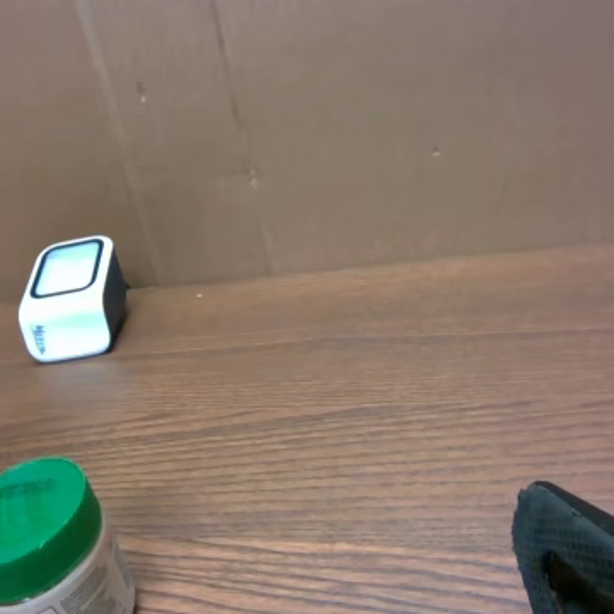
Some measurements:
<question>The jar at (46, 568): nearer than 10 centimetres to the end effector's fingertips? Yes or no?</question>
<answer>No.</answer>
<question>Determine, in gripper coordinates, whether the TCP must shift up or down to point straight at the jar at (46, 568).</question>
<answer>Down.</answer>
